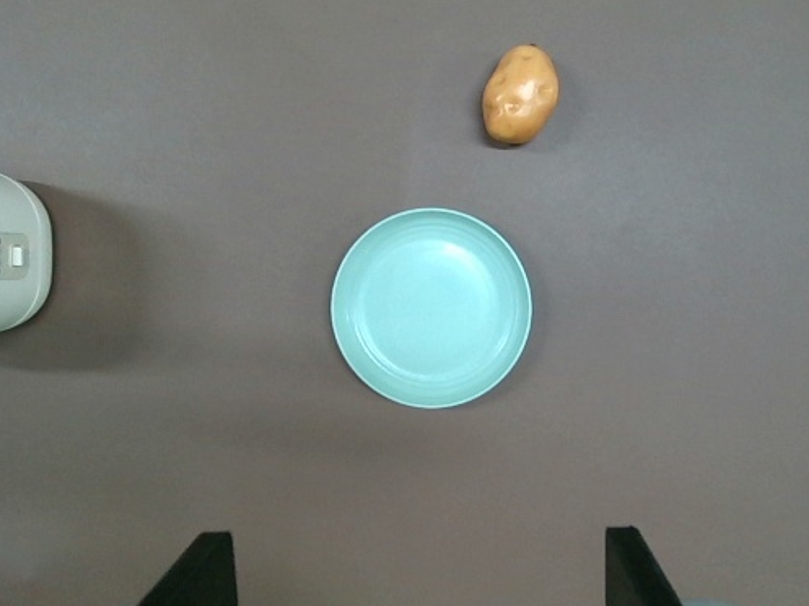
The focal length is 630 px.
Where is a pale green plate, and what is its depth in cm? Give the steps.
Location: (432, 294)
Edge pixels: (386, 218), (475, 396)
Size in pixels = sqrt((475 - 386)^2 + (396 - 218)^2) = 199 px
Actual size: about 19.7 cm
Distance = focal length * actual size / size in pixels = 630 * 19.7 / 199 = 62.4 cm
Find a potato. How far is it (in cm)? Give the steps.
Location: (521, 93)
Edge pixels: (494, 139), (546, 52)
Size in pixels = sqrt((546 - 494)^2 + (139 - 52)^2) = 101 px
Actual size: about 9.2 cm
Distance = focal length * actual size / size in pixels = 630 * 9.2 / 101 = 57.4 cm
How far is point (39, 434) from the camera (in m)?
0.66
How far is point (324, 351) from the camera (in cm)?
64.8
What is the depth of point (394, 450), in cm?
65.5
